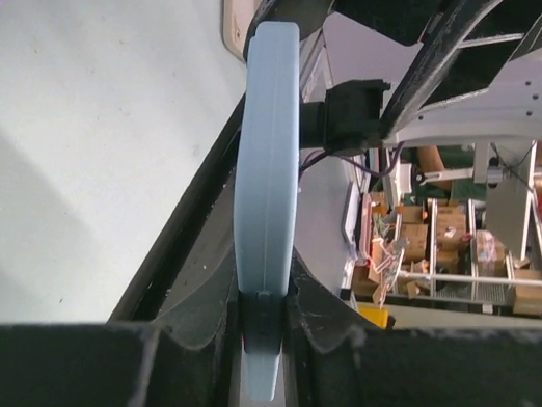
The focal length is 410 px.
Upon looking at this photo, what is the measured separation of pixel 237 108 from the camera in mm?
473

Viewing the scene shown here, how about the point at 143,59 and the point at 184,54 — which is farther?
the point at 184,54

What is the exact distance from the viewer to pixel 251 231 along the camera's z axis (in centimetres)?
8.4

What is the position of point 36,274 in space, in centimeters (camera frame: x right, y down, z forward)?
(-14.0, 4.2, 23.9)

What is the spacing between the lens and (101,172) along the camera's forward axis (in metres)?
0.285

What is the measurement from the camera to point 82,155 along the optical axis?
270 mm

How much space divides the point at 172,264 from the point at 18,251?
0.483ft

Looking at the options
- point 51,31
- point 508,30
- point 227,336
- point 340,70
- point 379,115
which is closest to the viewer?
point 227,336

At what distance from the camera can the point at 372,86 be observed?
491 millimetres

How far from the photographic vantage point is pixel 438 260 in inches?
173.61

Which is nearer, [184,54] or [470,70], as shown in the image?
[470,70]

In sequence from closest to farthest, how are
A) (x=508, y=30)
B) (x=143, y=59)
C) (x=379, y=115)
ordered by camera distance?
1. (x=508, y=30)
2. (x=143, y=59)
3. (x=379, y=115)

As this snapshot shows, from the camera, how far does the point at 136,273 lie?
1.051 feet

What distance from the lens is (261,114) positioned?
0.085 metres

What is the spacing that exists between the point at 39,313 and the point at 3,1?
17.9cm

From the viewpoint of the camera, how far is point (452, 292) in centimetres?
436.9

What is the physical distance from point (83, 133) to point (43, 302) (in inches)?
4.39

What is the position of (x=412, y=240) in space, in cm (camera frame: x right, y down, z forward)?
(152.3, 39.6, 436.4)

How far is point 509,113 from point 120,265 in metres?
0.414

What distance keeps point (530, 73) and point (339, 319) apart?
0.465 m

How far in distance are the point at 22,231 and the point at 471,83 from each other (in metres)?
0.244

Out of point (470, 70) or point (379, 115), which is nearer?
point (470, 70)

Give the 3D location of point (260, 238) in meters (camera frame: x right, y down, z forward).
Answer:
(-0.002, 0.007, 0.085)
